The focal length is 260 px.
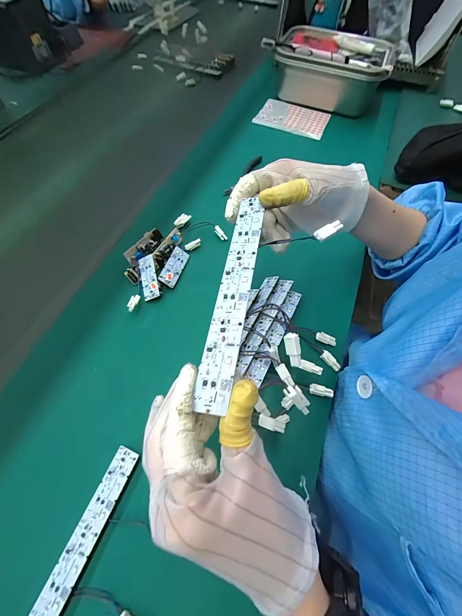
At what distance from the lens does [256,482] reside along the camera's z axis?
14.4 cm

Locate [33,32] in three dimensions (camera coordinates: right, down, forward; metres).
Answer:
(-0.479, -0.666, 0.630)

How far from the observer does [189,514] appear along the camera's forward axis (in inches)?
4.92

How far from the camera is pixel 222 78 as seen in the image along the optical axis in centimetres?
70.8

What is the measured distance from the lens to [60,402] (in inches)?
12.80

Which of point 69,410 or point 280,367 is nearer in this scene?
point 280,367

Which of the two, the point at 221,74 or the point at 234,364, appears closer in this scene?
the point at 234,364

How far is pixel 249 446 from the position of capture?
0.148m

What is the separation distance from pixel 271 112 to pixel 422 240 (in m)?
0.481

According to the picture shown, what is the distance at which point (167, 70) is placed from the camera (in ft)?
2.216

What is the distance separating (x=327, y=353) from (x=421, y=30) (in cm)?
100.0

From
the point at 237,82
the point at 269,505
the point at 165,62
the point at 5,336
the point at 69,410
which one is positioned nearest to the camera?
the point at 269,505

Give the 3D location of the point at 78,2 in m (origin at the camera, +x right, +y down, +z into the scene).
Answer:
(-0.461, -0.927, 0.790)

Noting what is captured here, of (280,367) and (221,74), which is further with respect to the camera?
(221,74)

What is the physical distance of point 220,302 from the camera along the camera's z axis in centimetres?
19.2

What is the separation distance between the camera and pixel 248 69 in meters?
0.770

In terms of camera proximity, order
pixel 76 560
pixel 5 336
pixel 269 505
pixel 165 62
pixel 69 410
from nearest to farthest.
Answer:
1. pixel 269 505
2. pixel 76 560
3. pixel 69 410
4. pixel 5 336
5. pixel 165 62

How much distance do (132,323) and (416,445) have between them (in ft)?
1.072

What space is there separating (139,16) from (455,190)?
1.112m

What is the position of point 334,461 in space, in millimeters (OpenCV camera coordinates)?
(105, 157, 266)

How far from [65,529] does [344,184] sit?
429mm

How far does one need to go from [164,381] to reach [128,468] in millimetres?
115

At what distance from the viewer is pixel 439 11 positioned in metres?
0.682
